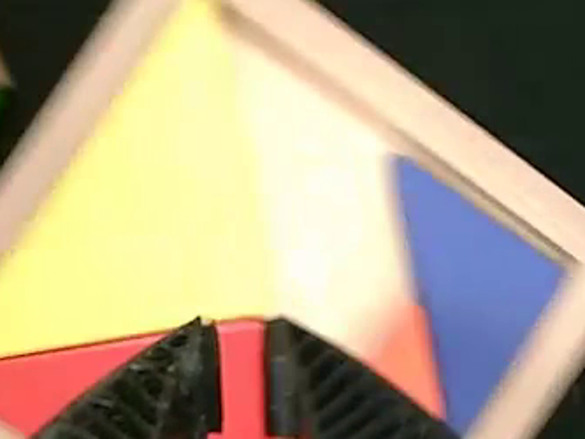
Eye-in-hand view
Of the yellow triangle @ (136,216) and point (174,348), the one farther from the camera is the yellow triangle @ (136,216).
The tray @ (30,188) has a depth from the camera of 17 centimetres.
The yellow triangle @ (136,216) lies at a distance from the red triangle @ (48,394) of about 4 centimetres.
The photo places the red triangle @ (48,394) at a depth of 17 centimetres.
